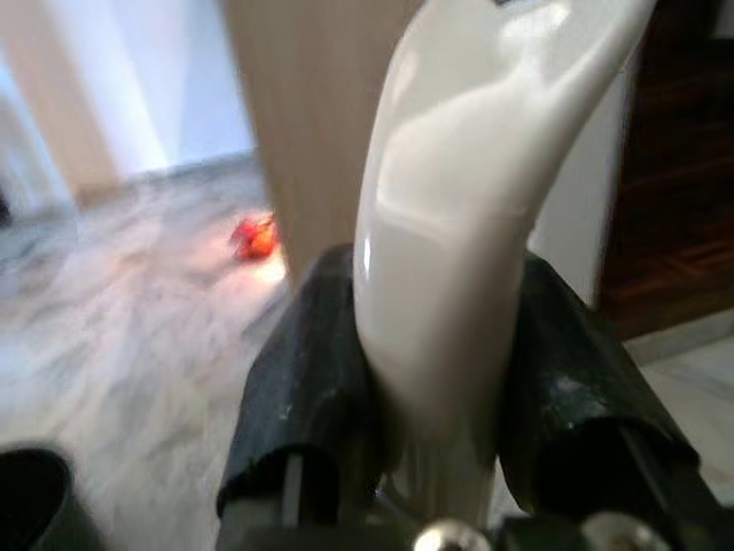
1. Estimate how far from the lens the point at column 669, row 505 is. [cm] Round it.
8 cm
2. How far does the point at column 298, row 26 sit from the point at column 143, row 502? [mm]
1028 mm
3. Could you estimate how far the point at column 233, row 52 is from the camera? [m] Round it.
0.95 m
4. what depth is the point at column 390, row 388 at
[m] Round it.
0.06 m
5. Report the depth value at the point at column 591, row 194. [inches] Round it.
33 in
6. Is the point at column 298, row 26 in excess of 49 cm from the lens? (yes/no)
yes
